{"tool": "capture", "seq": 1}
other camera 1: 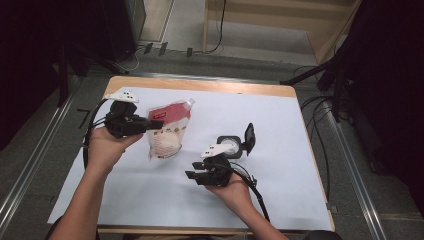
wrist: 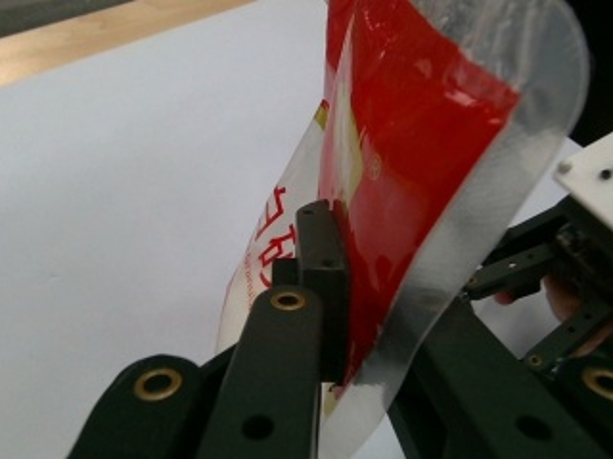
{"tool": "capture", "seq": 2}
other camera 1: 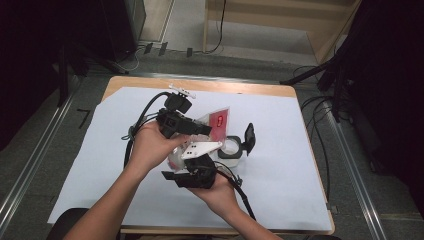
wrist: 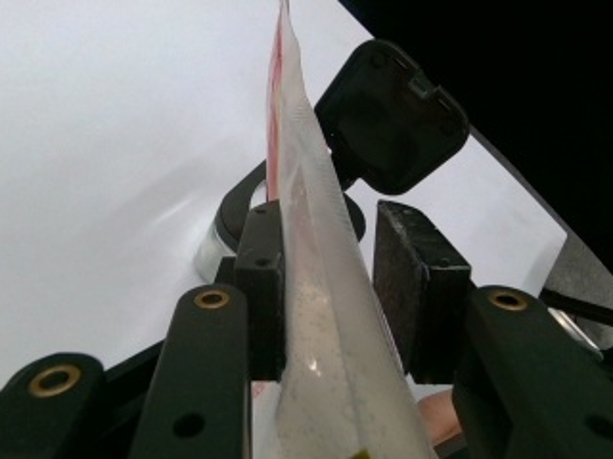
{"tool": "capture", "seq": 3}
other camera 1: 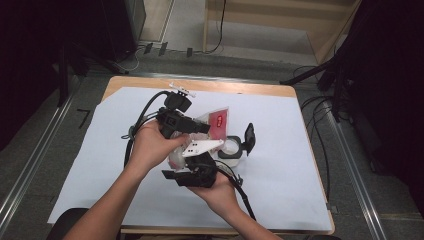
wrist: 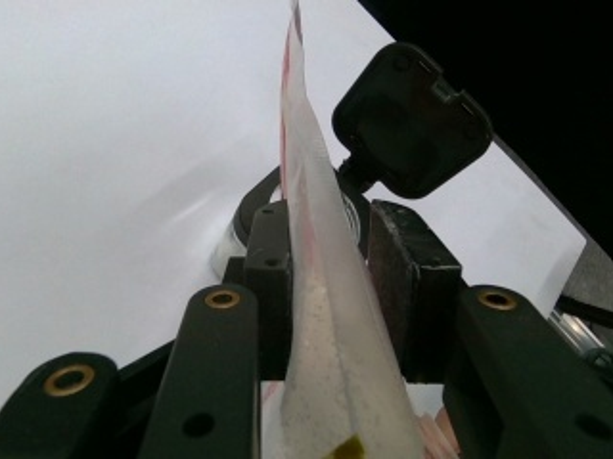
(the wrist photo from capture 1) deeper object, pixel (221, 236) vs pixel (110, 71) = Pixel (110, 71)
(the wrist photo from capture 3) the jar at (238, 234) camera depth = 22.6 centimetres
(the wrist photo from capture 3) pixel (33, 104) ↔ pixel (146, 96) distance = 7.6 centimetres
